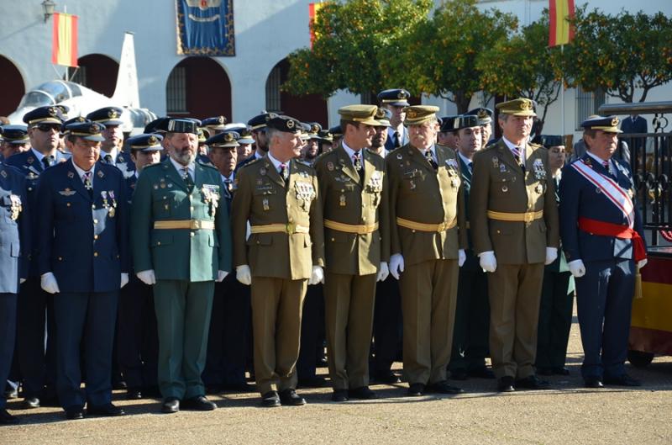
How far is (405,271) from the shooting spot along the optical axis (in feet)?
26.1

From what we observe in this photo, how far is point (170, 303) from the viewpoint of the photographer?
7395 millimetres

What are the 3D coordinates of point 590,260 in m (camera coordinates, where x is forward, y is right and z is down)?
(8.11, 1.74, 0.26)

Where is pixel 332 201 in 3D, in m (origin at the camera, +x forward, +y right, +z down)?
(7.78, -0.02, -0.14)

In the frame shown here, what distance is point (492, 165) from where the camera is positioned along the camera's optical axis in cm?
805

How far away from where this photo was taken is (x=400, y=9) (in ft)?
104

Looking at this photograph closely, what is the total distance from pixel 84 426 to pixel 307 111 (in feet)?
107

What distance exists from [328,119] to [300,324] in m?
29.2

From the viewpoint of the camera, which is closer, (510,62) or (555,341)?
(555,341)

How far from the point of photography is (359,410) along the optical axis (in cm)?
733

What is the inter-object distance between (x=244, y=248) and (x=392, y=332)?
1539 mm

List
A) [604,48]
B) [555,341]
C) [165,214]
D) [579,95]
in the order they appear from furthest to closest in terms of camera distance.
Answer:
[579,95]
[604,48]
[555,341]
[165,214]

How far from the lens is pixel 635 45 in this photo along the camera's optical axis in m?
25.9

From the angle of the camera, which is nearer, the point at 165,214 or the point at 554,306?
the point at 165,214

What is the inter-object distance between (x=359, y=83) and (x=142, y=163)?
23.6 m

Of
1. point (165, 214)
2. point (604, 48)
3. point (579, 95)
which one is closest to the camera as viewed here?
point (165, 214)

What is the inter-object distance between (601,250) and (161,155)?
11.9 ft

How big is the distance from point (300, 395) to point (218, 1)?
29642mm

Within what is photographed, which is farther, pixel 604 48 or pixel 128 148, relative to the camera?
pixel 604 48

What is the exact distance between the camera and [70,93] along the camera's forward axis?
27.4 metres

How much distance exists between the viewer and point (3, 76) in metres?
37.2

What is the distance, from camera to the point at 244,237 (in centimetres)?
757

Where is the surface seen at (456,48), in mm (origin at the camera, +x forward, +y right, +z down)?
(29266, 2977, -4295)
